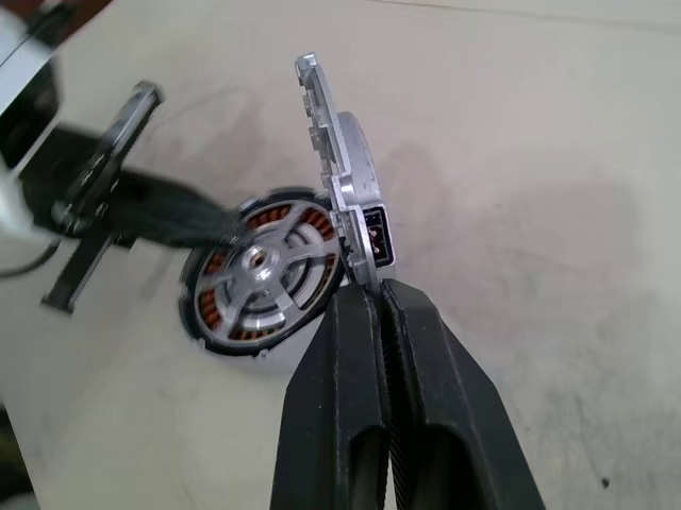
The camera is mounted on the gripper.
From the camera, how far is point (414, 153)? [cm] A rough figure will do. 23 cm.
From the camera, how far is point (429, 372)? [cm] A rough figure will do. 6 cm.
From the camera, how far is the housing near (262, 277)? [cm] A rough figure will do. 18 cm.
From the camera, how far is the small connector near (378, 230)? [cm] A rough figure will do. 10 cm.
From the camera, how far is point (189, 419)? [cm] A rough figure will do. 20 cm.
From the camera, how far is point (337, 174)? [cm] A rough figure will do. 10 cm.
